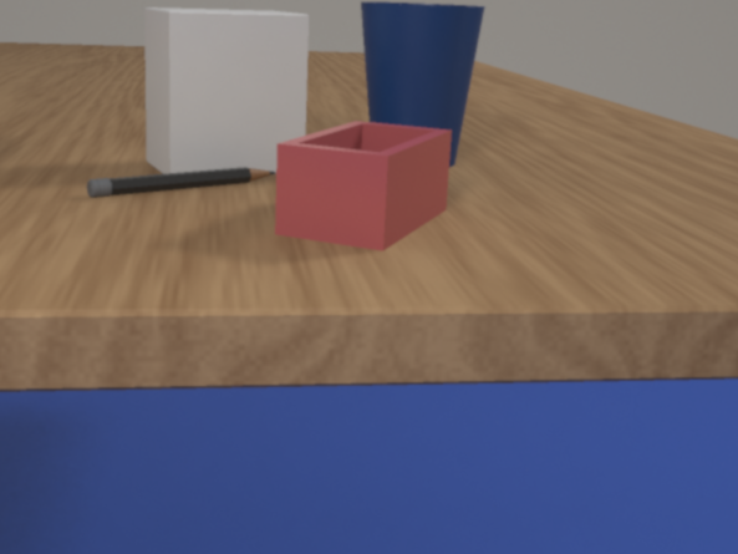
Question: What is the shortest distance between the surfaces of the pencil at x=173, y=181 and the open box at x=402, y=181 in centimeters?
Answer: 5.8

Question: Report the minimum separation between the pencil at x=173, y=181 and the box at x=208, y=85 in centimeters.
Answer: 1.5

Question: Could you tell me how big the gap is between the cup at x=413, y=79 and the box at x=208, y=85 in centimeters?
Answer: 4.8

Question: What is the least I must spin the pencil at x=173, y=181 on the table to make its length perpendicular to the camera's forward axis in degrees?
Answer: 36

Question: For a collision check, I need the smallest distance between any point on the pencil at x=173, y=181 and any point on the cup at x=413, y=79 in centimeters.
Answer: 8.8

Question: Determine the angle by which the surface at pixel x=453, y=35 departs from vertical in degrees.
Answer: 7

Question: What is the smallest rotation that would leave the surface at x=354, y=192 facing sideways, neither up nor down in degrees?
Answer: 0

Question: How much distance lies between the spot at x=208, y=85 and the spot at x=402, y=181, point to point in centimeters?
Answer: 16.3

